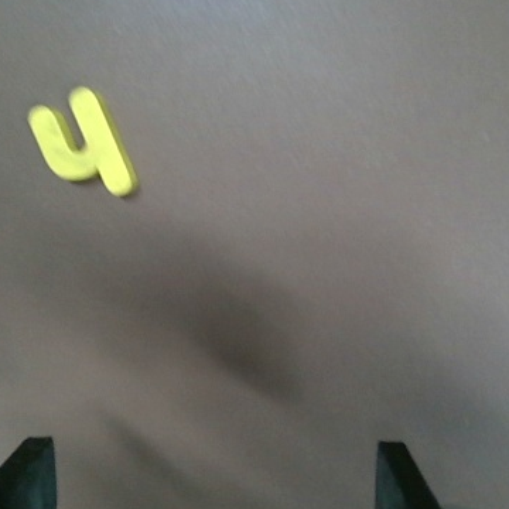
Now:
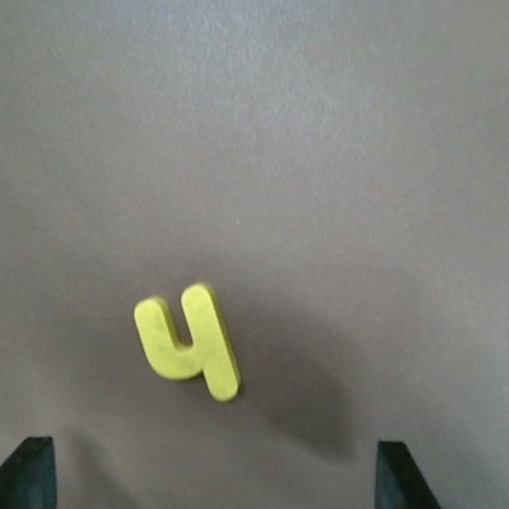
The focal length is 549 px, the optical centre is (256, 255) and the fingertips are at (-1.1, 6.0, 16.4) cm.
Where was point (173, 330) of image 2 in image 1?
[67, 134]
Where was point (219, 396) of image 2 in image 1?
[115, 190]
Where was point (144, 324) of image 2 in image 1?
[40, 129]
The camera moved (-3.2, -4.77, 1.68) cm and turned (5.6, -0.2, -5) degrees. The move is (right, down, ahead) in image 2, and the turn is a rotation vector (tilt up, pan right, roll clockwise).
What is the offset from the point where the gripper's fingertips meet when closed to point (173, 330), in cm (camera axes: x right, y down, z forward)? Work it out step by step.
Match in image 1: (67, 134)
Lens distortion: small
Without the rotation = (67, 134) rotated by (-5.6, 0.2, 5) degrees = (81, 174)
Shift in y = 174 - 330 = -156 px
Pixels from centre = 174 - 255 = -81 px
Depth = (focal length × move down - pixels from centre × move ahead) / shift = (549 × (-4.77) - (-81) × 1.68) / (-156) = (-2618.73 - (-136.08)) / (-156) = -2482.65 / (-156) = 15.9 cm
Right of the camera = (x - centre x) × depth / focal length = (173 - 256) × 15.9 / 549 = -2.4 cm
Down from the camera = (y - centre y) × depth / focal length = (330 - 255) × 15.9 / 549 = 2.2 cm
From the fingertips = (right, down, depth) - fingertips = (-2.4, 2.2, 15.9) - (-1.1, 6.0, 16.4) = (-1.3, -3.8, -0.5) cm
Between the fingers? no
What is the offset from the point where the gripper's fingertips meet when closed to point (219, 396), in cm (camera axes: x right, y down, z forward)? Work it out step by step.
Match in image 1: (115, 190)
Lens distortion: small
Without the rotation = (115, 190) rotated by (-5.6, 0.2, 5) degrees = (122, 232)
Shift in y = 232 - 396 = -164 px
Pixels from centre = 232 - 255 = -23 px
Depth = (focal length × move down - pixels from centre × move ahead) / shift = (549 × (-4.77) - (-23) × 1.68) / (-164) = (-2618.73 - (-38.64)) / (-164) = -2580.09 / (-164) = 15.7 cm
Right of the camera = (x - centre x) × depth / focal length = (219 - 256) × 15.7 / 549 = -1.1 cm
Down from the camera = (y - centre y) × depth / focal length = (396 - 255) × 15.7 / 549 = 4.0 cm
From the fingertips = (right, down, depth) - fingertips = (-1.1, 4.0, 15.7) - (-1.1, 6.0, 16.4) = (0.0, -2.0, -0.7) cm
Between the fingers? no
